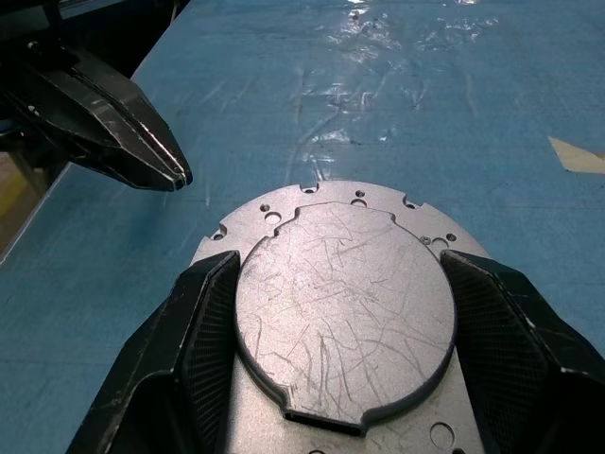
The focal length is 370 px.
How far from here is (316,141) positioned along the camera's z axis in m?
0.213

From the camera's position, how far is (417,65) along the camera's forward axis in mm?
265

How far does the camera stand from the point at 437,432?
0.072 metres

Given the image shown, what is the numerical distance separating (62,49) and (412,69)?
219 mm

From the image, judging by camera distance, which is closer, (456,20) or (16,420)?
(16,420)

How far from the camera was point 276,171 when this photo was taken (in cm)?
19.7

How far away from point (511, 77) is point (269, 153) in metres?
0.176

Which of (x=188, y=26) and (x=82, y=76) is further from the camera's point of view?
(x=188, y=26)

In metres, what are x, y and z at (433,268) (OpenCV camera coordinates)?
(0.033, 0.010, 0.092)

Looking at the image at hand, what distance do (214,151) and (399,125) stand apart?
0.109 metres

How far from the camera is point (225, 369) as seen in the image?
0.262ft

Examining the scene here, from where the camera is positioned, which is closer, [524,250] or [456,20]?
[524,250]

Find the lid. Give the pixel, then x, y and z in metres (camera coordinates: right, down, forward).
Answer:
(344,317), at (0.010, 0.020, 0.083)

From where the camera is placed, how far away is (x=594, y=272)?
5.81 inches

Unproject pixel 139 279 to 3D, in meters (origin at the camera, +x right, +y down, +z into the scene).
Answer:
(-0.067, 0.021, 0.157)

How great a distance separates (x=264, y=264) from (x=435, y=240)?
0.161ft

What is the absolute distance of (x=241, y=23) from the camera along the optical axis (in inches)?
13.16

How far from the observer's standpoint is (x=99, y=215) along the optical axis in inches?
7.22
